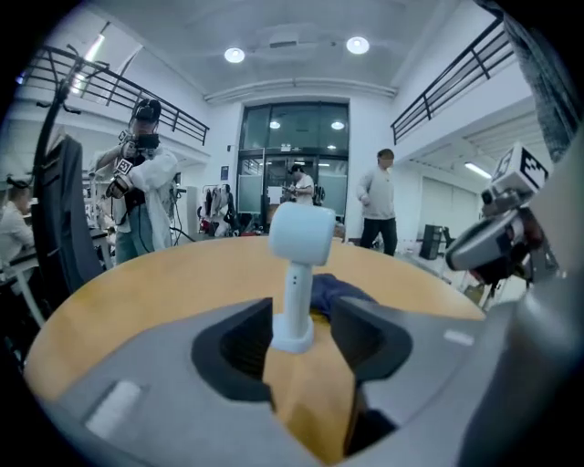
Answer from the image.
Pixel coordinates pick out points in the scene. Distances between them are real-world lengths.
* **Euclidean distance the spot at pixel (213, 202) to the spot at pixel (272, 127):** 2.81 m
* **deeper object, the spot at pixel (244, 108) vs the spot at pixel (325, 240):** the spot at pixel (244, 108)
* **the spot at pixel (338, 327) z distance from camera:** 0.08 m
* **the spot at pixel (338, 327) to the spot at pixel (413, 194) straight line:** 4.65 m
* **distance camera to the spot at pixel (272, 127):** 3.50 m
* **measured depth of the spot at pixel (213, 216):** 3.44 m
